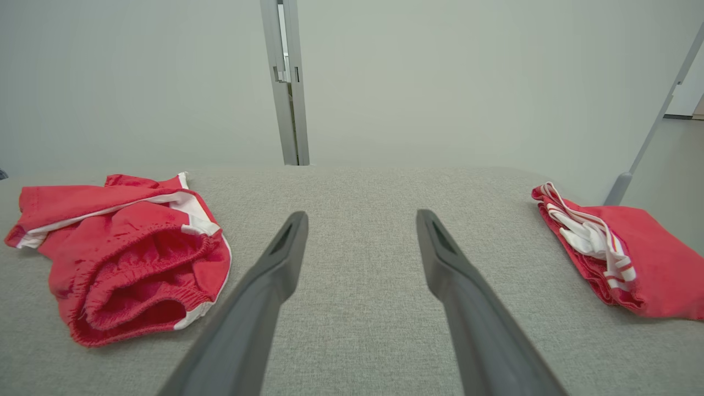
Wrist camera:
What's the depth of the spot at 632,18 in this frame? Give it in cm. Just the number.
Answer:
58.6
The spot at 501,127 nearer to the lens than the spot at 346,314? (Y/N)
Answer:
N
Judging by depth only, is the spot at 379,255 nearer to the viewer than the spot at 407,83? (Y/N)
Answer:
Y
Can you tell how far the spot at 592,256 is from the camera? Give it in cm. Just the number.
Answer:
26.5
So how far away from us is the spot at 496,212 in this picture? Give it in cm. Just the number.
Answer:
35.2
